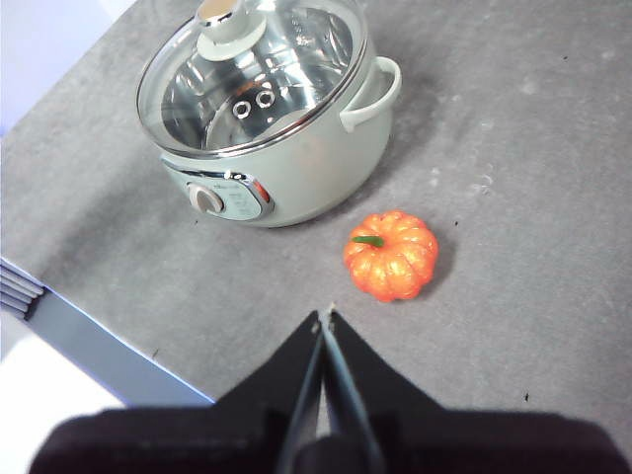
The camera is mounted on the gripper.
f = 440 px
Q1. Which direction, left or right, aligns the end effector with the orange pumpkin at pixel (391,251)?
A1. Right

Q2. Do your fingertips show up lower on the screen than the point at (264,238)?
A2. Yes

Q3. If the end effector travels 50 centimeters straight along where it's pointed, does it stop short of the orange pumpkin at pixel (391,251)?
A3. No

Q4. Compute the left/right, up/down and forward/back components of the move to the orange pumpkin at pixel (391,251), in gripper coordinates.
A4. Right by 5.9 centimeters; down by 7.8 centimeters; forward by 23.5 centimeters

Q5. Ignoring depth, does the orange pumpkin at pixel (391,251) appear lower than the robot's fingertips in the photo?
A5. No

